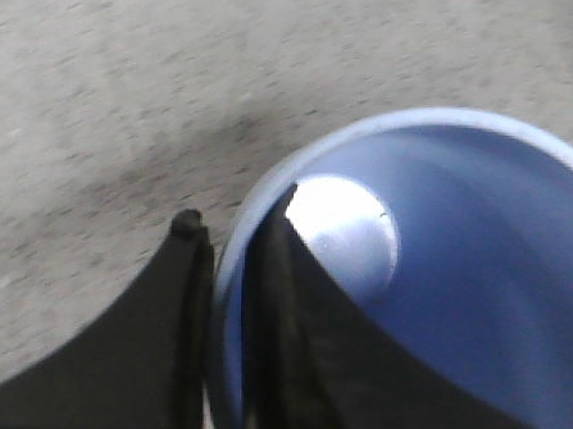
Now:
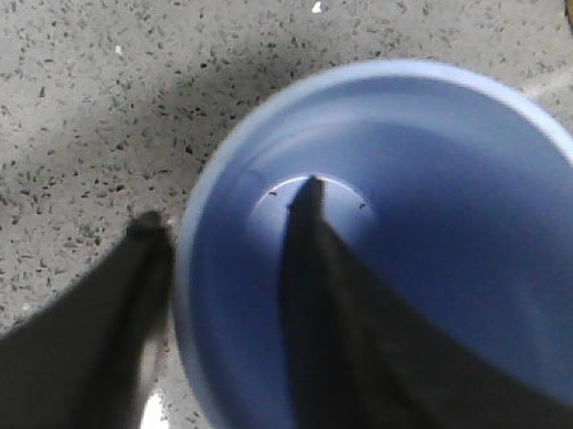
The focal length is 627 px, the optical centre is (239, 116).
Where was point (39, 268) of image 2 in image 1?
hidden
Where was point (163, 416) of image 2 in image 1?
hidden
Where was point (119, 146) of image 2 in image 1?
[241, 166]
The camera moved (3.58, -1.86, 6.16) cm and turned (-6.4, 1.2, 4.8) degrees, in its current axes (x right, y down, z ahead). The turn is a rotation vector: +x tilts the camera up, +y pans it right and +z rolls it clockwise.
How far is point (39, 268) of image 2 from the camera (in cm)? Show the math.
Same point in image 1: hidden, so can't triangulate
Estimated depth ≈ 20.4 cm
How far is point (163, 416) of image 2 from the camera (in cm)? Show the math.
Same point in image 1: hidden, so can't triangulate
Estimated depth ≈ 19.9 cm
